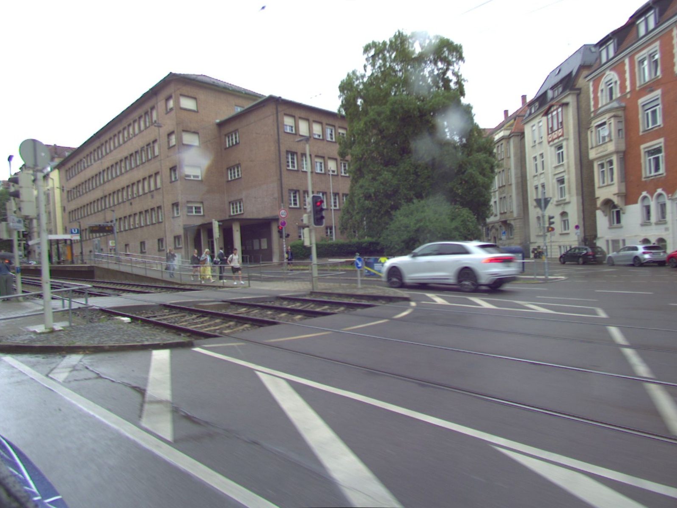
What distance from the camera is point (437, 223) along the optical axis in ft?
68.6

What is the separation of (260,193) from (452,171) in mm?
20179

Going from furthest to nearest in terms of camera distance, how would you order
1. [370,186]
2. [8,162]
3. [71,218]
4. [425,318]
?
[71,218]
[370,186]
[8,162]
[425,318]

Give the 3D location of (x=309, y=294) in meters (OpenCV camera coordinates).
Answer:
(-0.93, 1.29, 13.94)

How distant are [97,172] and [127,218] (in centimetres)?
1166

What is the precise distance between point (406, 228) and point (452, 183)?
499 cm

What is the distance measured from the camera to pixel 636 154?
32.6 m

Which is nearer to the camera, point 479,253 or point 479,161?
point 479,253

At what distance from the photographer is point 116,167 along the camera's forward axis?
176 feet

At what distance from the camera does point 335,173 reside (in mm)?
42733

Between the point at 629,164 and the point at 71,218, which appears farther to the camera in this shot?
the point at 71,218

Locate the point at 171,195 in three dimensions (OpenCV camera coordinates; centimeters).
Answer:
(-1640, -557, 4213)

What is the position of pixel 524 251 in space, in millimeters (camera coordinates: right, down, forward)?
(5438, -59, 12169)

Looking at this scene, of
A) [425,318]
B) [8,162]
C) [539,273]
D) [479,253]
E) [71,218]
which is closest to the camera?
[425,318]

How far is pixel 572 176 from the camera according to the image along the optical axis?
41.5 m

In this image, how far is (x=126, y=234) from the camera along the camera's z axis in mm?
51691

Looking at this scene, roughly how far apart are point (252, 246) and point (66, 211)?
160 feet

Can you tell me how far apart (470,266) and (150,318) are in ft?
30.1

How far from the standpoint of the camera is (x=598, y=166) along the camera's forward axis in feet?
120

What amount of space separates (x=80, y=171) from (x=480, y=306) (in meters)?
71.8

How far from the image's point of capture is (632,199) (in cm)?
3333

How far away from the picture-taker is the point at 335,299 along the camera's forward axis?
12362 millimetres
